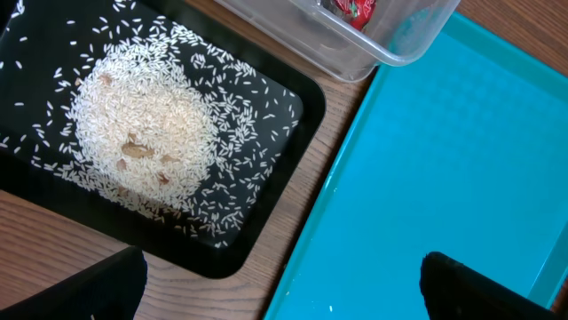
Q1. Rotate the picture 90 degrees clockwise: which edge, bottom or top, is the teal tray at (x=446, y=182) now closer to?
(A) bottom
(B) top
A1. (A) bottom

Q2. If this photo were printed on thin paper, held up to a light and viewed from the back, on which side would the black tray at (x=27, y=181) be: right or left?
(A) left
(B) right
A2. (B) right

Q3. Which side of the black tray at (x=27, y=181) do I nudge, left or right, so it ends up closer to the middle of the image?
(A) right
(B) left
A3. (B) left

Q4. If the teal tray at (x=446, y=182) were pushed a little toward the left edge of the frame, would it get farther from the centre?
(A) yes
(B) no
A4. (B) no

